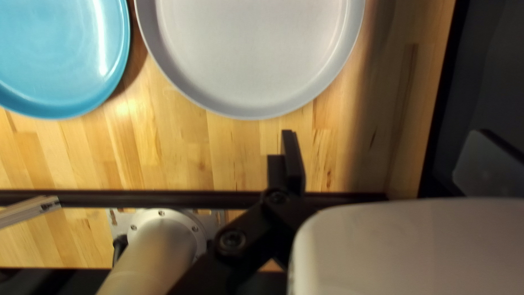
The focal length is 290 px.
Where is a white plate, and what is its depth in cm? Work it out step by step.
Pixel: (250, 54)
Opposite edges: (154, 59), (346, 59)
Size in the image = 346 − 154 = 192 px
Physical size ≈ 22.4 cm
Depth = focal length × physical size ÷ size in the image = 290 × 22.4 ÷ 192 = 33.8 cm
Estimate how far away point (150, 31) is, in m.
0.338
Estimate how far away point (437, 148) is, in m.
0.486
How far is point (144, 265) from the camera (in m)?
0.355
